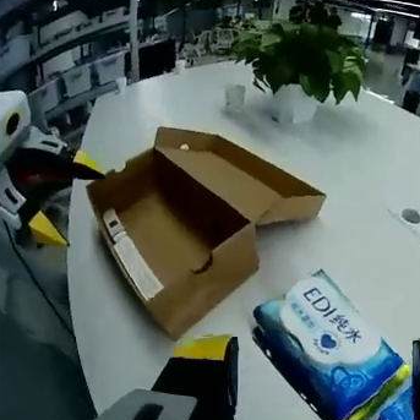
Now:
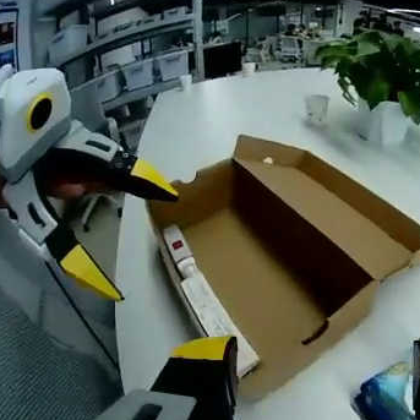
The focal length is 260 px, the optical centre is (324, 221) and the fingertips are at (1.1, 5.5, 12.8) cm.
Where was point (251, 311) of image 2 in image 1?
[162, 259]
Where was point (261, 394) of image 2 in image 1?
[177, 329]
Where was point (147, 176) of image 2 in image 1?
[84, 162]
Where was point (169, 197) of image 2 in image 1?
[100, 176]
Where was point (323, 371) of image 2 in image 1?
[230, 310]
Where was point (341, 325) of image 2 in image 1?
[230, 263]
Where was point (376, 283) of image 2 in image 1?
[252, 225]
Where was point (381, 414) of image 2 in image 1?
[272, 339]
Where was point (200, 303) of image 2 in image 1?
[127, 257]
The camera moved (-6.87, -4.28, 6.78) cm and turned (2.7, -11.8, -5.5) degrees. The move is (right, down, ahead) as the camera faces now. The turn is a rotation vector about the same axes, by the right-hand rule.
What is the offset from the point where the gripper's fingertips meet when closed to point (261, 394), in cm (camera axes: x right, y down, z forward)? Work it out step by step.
Same point in image 1: (177, 329)
Lens distortion: too large to triangulate
Depth ≈ 20.7 cm
Right of the camera ≈ -6.1 cm
Down from the camera ≈ 17.0 cm
From the fingertips = (right, down, depth) − fingertips = (-6.1, 17.0, 20.7) − (1.1, 5.5, 12.8) = (-7.2, 11.5, 7.9) cm
Between the fingers? no
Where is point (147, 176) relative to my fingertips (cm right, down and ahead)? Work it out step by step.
Same point in image 1: (84, 162)
Lens distortion: too large to triangulate
Depth ≈ 17.1 cm
Right of the camera ≈ -14.2 cm
Down from the camera ≈ -3.6 cm
From the fingertips = (right, down, depth) − fingertips = (-14.2, -3.6, 17.1) − (1.1, 5.5, 12.8) = (-15.3, -9.1, 4.3) cm
Between the fingers? no
